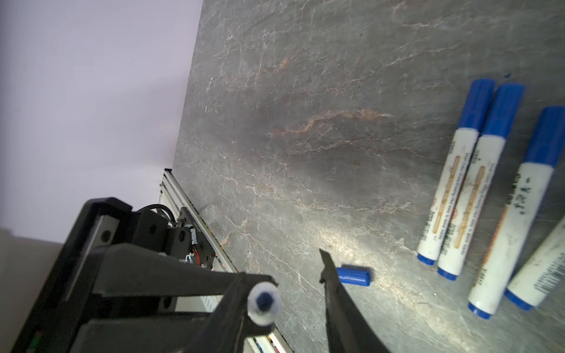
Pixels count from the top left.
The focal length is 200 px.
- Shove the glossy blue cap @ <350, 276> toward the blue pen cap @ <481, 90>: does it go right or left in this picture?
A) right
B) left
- A) right
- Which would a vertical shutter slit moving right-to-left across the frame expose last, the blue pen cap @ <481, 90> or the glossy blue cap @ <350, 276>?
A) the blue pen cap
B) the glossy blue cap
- B) the glossy blue cap
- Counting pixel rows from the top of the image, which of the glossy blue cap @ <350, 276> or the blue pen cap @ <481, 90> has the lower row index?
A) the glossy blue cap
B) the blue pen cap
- B) the blue pen cap
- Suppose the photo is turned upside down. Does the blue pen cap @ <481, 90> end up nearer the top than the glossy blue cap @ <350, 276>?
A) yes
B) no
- B) no
